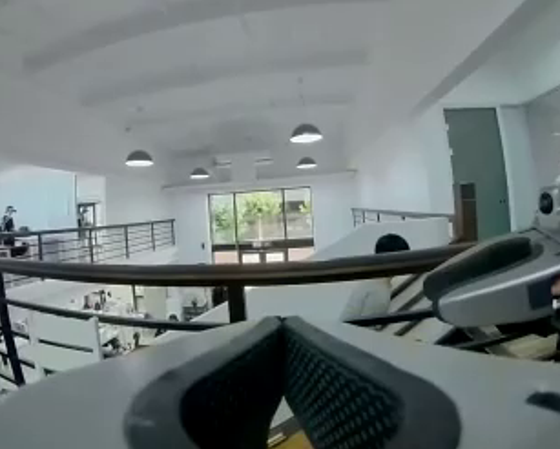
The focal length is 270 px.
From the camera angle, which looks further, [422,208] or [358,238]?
[422,208]

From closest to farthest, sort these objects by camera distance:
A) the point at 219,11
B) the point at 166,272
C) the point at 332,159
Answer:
1. the point at 166,272
2. the point at 219,11
3. the point at 332,159

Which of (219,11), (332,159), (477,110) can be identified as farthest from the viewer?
(332,159)

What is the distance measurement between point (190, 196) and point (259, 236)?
81.55 inches

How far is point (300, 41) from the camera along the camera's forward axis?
11.818 ft

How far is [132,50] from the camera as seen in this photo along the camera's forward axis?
336.6 centimetres

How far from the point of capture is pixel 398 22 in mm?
2713

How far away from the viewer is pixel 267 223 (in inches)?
269.25

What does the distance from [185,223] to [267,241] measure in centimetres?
220.0

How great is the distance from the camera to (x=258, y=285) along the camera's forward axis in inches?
38.71

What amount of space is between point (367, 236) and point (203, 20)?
11.104ft

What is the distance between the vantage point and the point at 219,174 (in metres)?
6.725

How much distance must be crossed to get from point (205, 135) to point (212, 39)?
311.9 centimetres

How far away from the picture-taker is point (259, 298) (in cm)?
239.5

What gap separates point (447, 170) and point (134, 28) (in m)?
4.747

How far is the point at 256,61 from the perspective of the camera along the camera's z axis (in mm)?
4050

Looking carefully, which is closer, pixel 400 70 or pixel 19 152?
pixel 400 70

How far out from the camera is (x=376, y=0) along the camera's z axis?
275.6cm

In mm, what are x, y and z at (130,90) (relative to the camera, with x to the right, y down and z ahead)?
(-2890, -2511, 4495)

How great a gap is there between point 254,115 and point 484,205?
4788 mm

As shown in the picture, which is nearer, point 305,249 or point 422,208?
point 422,208

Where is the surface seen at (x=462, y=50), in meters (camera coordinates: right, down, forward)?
(1.429, -1.300, 1.645)

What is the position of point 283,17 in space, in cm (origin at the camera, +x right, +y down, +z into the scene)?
(5.8, -274.8, 306.0)
